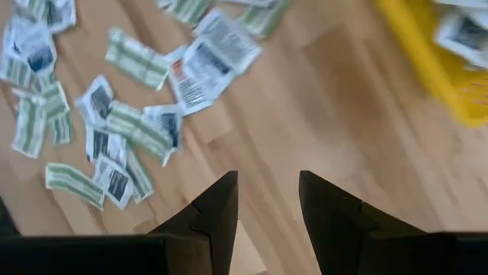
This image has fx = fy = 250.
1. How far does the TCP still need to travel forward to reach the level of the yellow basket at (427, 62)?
Approx. 2.7 in.
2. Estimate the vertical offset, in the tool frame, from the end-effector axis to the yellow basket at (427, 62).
The yellow basket at (427, 62) is 1.8 in up.
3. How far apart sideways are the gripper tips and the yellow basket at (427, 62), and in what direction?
It's 4.1 in right.
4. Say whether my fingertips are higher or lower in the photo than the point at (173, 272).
In the photo, the fingertips appear higher than the point at (173, 272).
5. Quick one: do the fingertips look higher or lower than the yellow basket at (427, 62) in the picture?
The fingertips are lower in the picture.
